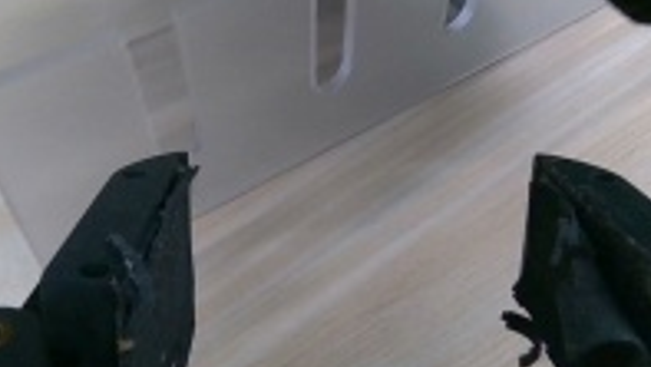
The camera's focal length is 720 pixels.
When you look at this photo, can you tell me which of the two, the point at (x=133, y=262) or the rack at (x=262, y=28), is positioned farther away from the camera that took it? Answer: The rack at (x=262, y=28).
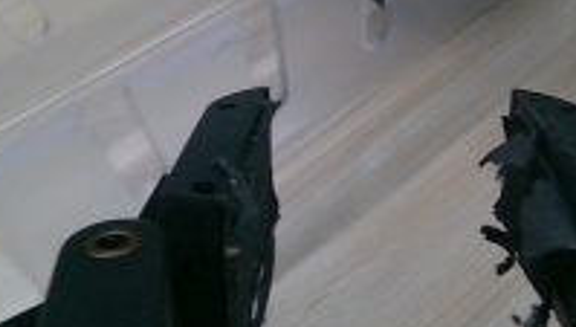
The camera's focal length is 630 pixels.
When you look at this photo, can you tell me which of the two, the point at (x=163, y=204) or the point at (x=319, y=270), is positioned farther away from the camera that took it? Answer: The point at (x=319, y=270).
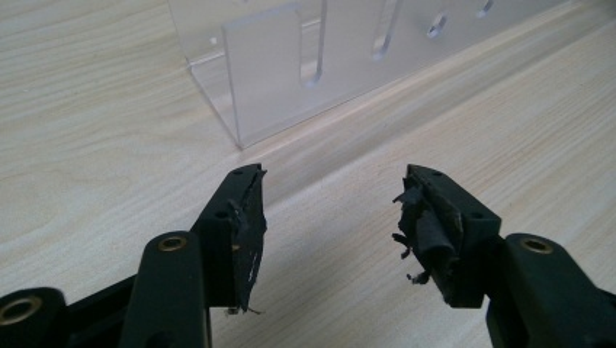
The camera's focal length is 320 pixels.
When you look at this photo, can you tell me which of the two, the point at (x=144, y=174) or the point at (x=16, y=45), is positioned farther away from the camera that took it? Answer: The point at (x=16, y=45).
